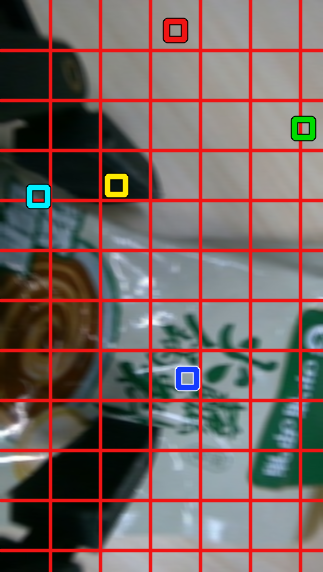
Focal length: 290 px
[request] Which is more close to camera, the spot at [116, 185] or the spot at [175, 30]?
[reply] spot at [116, 185]
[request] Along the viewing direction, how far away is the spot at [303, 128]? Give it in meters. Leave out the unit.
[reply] 0.124
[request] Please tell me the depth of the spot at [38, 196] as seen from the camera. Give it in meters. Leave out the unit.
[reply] 0.081
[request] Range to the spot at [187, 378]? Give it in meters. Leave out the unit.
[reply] 0.095
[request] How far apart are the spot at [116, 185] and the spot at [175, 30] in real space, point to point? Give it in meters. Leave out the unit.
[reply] 0.080
